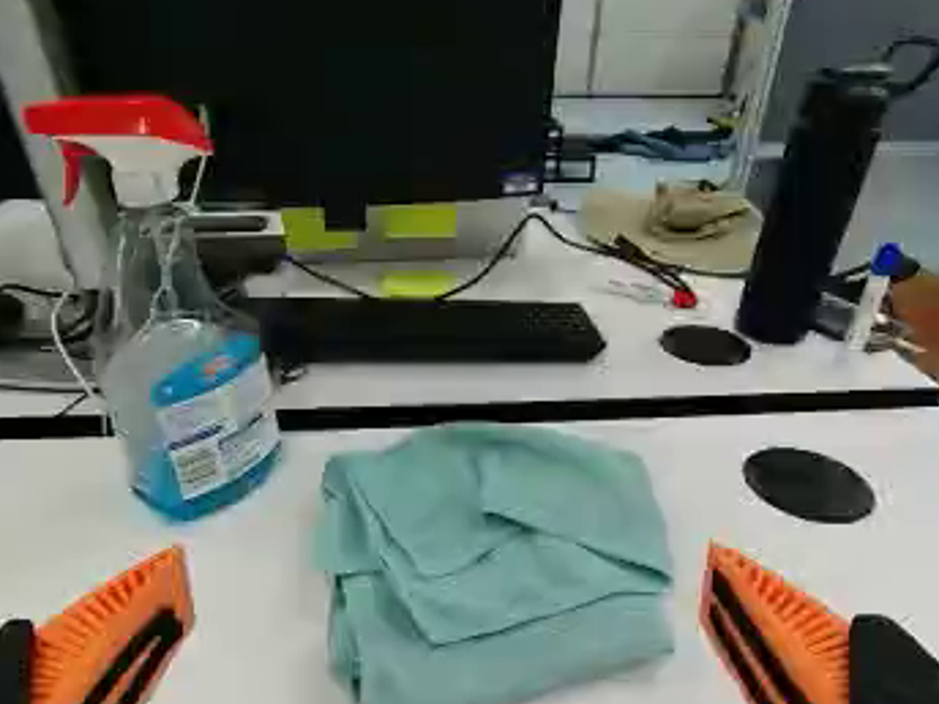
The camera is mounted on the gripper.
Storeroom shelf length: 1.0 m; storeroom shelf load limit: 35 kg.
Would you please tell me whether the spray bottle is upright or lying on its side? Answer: Standing upright
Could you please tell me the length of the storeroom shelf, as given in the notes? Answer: 1.0 m
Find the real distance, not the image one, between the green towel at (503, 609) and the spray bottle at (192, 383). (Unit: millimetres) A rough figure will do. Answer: about 242 millimeters
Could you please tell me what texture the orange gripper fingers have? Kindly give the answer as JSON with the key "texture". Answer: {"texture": "ridged"}
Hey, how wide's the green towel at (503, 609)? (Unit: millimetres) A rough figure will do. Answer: about 219 millimeters
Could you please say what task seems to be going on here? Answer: The gripper seems to be folding or picking up a cloth on the desk.
